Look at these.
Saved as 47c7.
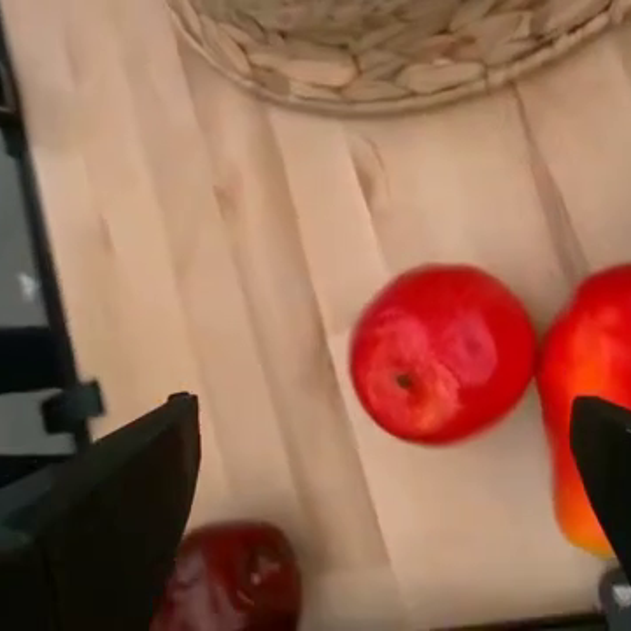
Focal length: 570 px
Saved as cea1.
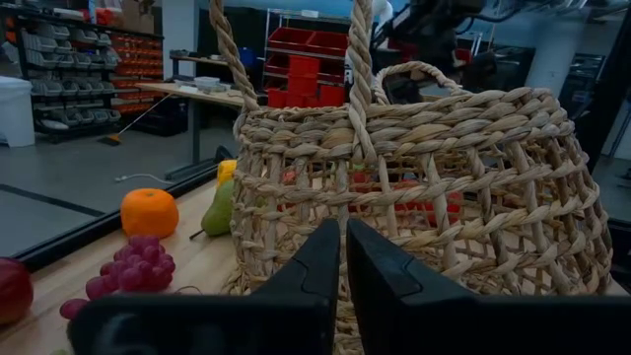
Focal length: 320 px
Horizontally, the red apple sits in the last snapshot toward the left.
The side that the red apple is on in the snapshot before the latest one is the right.
